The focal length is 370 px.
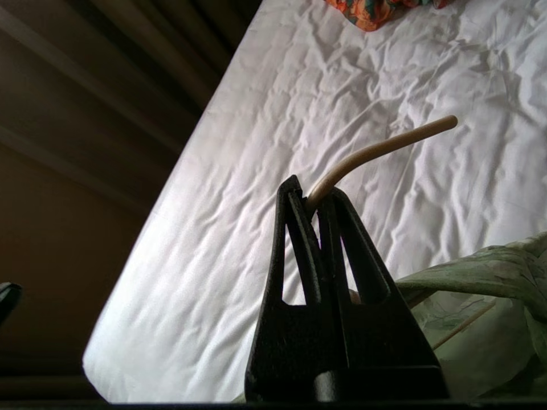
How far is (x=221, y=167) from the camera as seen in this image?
81.9cm

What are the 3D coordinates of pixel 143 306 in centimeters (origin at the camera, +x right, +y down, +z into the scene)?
(-26.5, 20.6, 75.4)

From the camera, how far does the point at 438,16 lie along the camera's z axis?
2.270 feet

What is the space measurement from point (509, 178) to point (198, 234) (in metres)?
0.57

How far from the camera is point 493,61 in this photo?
1.948ft

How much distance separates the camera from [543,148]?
0.49 m

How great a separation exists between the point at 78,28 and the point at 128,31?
0.602 ft

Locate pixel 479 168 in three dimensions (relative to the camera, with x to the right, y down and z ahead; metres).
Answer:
(0.306, -0.054, 0.531)

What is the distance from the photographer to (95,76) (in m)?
1.46

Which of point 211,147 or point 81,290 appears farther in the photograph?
point 81,290

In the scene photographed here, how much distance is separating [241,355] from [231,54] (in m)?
1.41

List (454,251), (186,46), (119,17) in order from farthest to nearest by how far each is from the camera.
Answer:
(186,46) → (119,17) → (454,251)

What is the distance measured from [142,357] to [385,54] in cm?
75.8

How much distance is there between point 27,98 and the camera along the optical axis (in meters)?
1.35

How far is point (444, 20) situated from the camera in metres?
0.68

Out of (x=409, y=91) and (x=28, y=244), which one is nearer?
(x=409, y=91)

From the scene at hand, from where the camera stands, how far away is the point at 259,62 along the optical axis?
0.91 m
